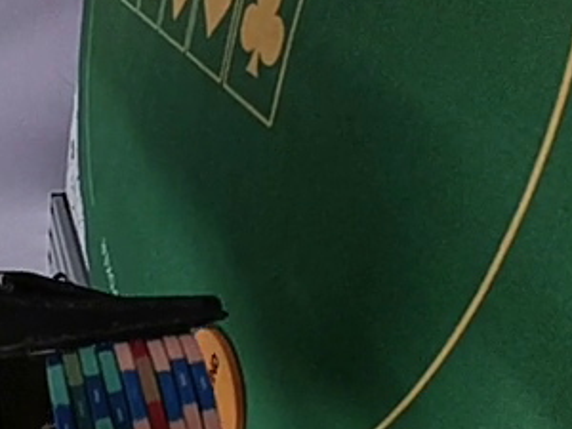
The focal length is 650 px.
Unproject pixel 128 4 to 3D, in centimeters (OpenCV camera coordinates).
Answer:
(-9.0, -12.1, 35.4)

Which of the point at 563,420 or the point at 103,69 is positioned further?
the point at 103,69

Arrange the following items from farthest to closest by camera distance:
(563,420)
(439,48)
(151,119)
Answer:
(151,119)
(439,48)
(563,420)

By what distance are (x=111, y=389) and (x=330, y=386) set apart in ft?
0.237

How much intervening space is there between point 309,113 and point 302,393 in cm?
8.0

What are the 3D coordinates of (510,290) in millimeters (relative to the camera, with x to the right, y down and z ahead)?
(41, 14, 115)

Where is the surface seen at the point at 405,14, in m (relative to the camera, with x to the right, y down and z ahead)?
(0.026, -0.046, 0.141)

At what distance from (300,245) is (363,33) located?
62 millimetres

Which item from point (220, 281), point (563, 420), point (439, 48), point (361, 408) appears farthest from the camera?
point (220, 281)

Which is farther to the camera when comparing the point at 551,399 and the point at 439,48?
the point at 439,48

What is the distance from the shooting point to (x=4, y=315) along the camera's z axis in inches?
5.06

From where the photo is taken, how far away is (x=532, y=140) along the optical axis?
110 millimetres

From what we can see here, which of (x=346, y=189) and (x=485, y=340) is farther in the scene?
(x=346, y=189)

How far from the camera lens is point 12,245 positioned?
0.644m

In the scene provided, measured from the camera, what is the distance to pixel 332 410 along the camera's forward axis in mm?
169

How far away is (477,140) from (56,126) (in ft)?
1.764

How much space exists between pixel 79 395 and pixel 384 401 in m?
0.072

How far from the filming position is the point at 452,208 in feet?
0.423

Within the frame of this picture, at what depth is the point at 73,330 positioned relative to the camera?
0.424 feet

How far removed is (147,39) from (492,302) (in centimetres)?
25.1

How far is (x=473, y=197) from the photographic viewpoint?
0.124 meters

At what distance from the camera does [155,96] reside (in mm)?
306

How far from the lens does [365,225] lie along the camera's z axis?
0.155 metres
